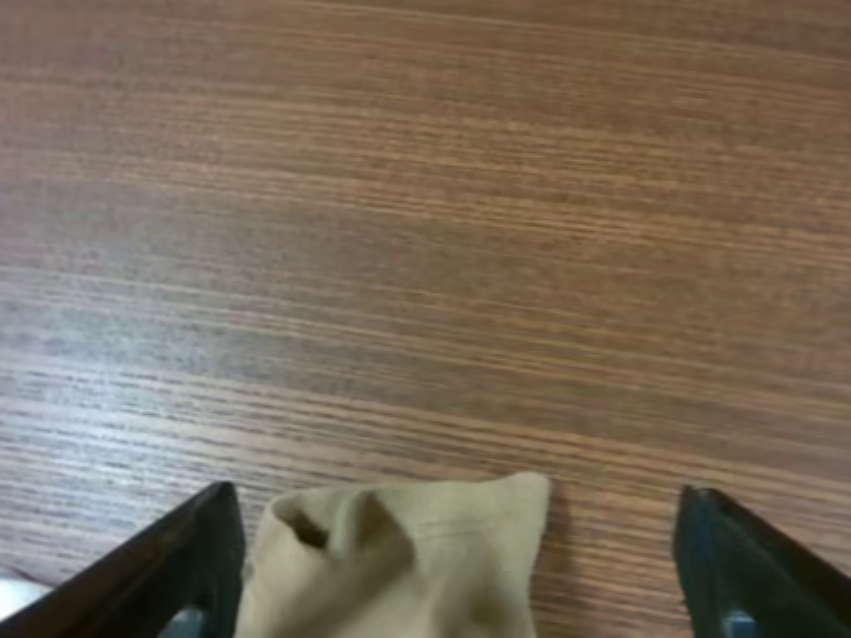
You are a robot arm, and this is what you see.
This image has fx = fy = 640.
In which direction and by how much should the end effector translate sideways to align with the tan cloth at (x=387, y=560)? Tell me briefly.
It's 2.1 centimeters left.

Along the gripper's forward direction, how far do the fingertips have left to the tan cloth at (x=387, y=560)? Tell me briefly.
Roughly 3.8 centimeters ahead of the tips.

